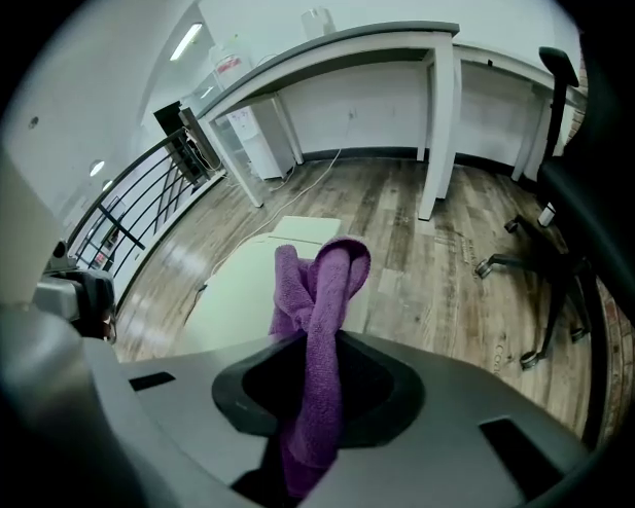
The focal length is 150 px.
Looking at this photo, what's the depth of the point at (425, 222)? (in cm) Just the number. 64.1
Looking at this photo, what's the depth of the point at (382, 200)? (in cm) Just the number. 81.0
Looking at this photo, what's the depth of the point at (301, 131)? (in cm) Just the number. 120.7
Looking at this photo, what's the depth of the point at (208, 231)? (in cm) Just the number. 118.7
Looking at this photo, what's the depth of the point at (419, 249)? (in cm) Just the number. 57.3
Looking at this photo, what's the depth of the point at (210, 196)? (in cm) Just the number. 179.2
